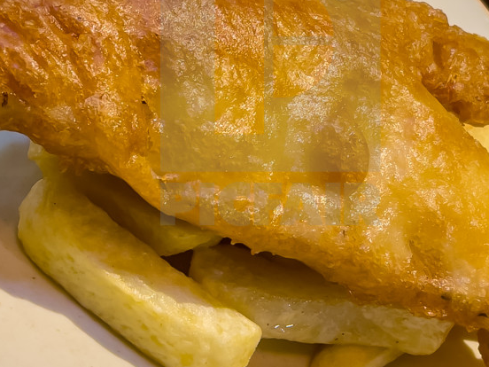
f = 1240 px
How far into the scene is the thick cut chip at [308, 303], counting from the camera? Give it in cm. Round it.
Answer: Around 37cm
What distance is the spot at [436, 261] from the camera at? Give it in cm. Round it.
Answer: Around 36cm
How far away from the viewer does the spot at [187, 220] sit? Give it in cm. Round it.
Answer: Around 35cm
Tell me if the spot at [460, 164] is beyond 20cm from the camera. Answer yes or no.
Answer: Yes
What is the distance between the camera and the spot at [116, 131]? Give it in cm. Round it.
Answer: Around 34cm
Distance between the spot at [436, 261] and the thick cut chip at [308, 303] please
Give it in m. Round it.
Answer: Around 0.04m
